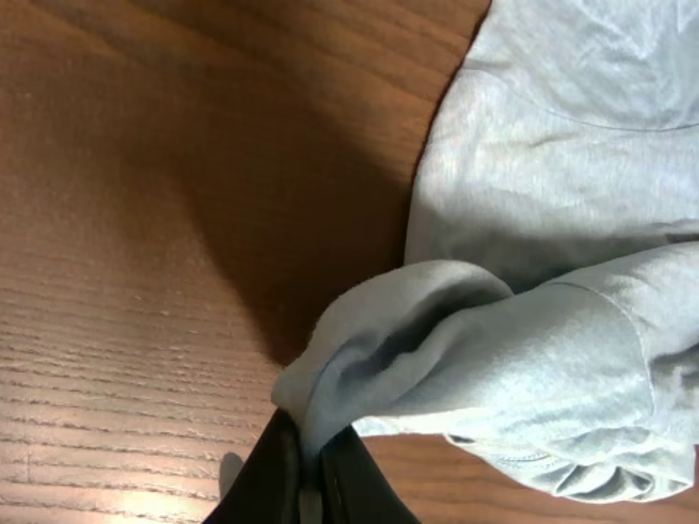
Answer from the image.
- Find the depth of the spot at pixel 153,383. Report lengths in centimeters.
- 17.4 centimeters
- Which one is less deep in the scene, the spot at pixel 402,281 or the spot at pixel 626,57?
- The spot at pixel 402,281
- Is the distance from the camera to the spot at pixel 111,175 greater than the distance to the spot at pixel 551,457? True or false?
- False
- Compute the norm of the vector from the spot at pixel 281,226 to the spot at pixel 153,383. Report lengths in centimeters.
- 7.9 centimeters
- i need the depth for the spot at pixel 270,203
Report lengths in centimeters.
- 19.0 centimeters
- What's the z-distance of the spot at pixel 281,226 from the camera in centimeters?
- 19.3 centimeters
